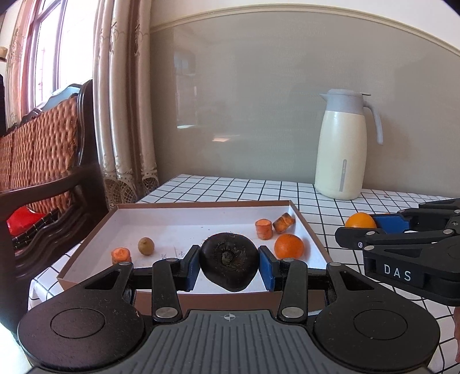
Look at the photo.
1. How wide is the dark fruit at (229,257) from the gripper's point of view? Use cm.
4.0 cm or so.
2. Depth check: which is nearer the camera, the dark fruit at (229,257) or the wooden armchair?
Pretty sure it's the dark fruit.
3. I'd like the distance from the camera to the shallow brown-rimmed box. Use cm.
It's roughly 38.5 cm from the lens.
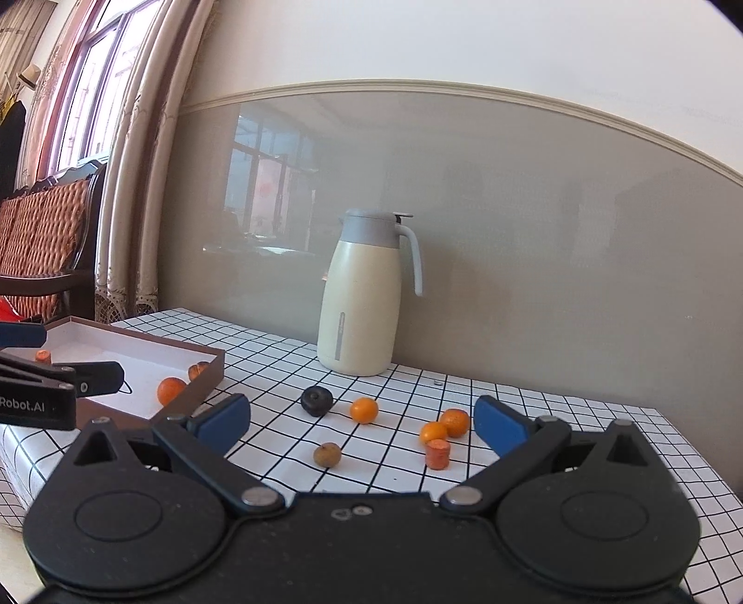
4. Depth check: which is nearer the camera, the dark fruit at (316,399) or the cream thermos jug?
Pretty sure it's the dark fruit.
